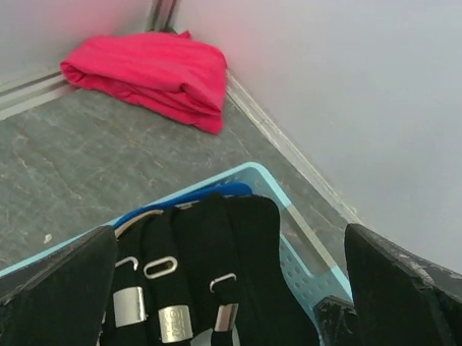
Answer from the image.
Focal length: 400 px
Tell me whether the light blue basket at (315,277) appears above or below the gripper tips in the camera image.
Below.
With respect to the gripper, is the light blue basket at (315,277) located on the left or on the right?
Right.
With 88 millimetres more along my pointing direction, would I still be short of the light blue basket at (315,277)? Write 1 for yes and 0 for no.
1
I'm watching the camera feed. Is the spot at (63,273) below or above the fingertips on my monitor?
Below.
